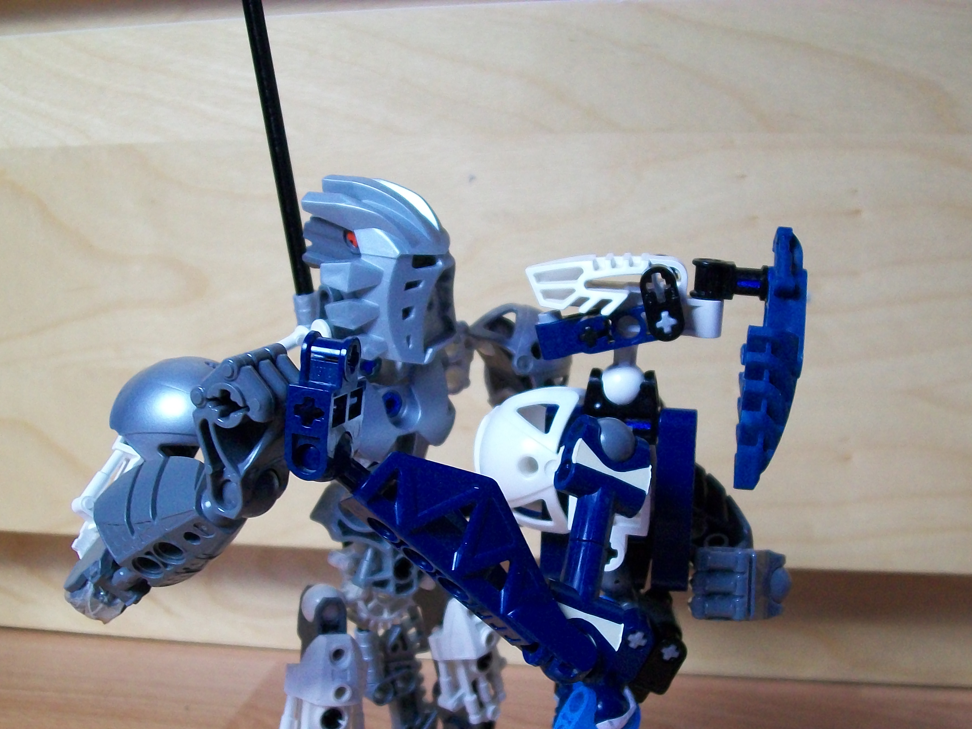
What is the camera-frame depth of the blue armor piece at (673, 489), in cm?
26.0
